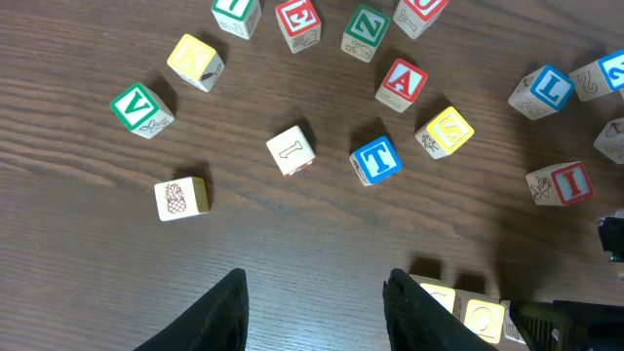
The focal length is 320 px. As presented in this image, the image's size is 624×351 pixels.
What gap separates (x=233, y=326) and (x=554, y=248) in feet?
1.023

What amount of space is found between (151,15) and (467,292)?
375 millimetres

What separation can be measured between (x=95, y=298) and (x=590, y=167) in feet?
1.499

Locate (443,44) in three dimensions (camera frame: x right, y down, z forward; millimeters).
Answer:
(120, -123, 294)

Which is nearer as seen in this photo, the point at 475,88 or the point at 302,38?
the point at 302,38

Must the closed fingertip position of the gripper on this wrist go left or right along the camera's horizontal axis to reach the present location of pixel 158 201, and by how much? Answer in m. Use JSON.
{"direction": "left", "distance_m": 0.121}

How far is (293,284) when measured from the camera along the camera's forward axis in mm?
274

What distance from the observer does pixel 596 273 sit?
0.281 m

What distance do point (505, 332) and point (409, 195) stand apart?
140 mm

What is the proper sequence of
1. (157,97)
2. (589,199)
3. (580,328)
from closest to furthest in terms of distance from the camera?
1. (580,328)
2. (157,97)
3. (589,199)

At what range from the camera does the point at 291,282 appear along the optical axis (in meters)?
0.274

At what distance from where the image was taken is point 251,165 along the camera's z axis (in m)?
0.281

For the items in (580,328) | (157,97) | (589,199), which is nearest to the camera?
(580,328)

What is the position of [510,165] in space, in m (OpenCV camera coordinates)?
(0.179, -0.010, 0.287)

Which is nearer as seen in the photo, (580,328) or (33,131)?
(580,328)

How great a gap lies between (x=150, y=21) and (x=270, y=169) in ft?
0.579

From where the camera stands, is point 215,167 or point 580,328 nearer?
point 580,328

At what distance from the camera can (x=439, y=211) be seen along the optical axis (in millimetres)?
282

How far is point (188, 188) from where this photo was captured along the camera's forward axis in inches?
9.74

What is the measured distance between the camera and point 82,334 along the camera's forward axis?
0.266 metres

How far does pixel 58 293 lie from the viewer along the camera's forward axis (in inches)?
10.56

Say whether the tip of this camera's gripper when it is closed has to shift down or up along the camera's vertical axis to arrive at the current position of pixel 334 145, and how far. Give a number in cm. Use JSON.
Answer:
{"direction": "up", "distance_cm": 6.1}

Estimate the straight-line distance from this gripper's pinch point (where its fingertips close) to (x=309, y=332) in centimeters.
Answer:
20.3

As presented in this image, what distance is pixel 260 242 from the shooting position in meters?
0.276

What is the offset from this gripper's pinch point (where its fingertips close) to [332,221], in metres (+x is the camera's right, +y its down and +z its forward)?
(0.017, 0.006, 0.184)

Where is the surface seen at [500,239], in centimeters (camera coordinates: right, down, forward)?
(16.7, 5.7, 28.1)

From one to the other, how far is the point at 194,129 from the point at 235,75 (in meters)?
0.061
